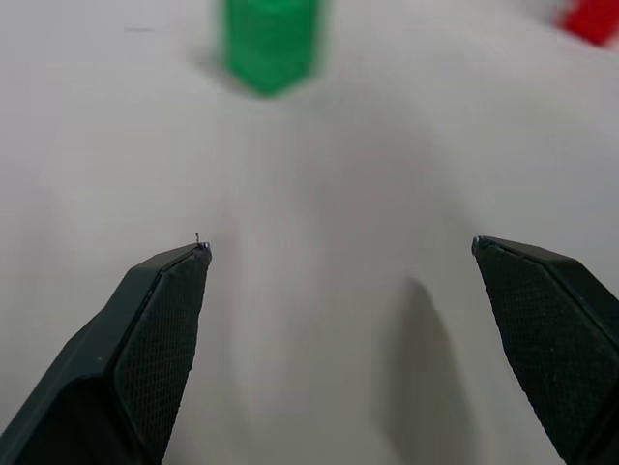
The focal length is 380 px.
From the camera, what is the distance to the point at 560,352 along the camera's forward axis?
6.7cm

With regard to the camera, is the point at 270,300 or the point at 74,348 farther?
the point at 270,300

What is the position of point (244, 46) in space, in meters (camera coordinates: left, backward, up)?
(0.028, -0.160, 0.079)

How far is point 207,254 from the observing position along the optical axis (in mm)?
98

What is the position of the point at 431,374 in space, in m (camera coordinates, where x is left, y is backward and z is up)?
(-0.035, -0.107, -0.040)

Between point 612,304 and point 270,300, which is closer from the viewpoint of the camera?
point 612,304

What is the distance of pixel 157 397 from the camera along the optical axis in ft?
0.217

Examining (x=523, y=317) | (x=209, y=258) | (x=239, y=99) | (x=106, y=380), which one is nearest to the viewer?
(x=106, y=380)

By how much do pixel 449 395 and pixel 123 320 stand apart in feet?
0.284

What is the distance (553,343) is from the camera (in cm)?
6.9

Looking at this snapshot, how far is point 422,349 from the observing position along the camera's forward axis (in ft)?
0.367

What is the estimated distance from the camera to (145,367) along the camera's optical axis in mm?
63

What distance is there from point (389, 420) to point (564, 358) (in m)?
0.049

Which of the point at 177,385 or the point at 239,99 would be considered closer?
the point at 177,385

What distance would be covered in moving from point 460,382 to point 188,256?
0.082 meters

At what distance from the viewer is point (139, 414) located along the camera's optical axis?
61 millimetres

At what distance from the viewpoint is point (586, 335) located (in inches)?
2.42

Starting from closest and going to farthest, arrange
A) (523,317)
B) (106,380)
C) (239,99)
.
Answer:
1. (106,380)
2. (523,317)
3. (239,99)

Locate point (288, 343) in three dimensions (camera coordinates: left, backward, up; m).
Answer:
(0.006, -0.111, -0.032)

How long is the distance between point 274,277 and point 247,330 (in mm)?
19

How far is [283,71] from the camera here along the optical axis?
0.167 meters

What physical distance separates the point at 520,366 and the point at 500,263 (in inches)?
0.93

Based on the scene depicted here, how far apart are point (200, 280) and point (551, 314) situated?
0.244 feet
